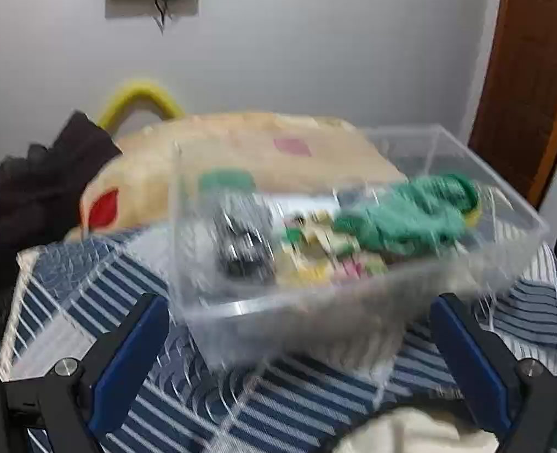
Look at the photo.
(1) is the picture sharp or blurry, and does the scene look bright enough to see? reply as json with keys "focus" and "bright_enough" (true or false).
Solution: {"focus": "blurry", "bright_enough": true}
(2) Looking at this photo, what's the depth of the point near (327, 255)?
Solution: roughly 19.8 cm
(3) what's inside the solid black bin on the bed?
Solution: the bin is clear, not black; it holds cloth and small mixed items
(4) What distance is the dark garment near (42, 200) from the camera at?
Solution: roughly 57.8 cm
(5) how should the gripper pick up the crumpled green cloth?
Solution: pinch a raised fold and lift gently
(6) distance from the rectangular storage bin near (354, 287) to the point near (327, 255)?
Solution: roughly 4.5 cm
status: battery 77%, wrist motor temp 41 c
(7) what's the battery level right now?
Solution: 77%
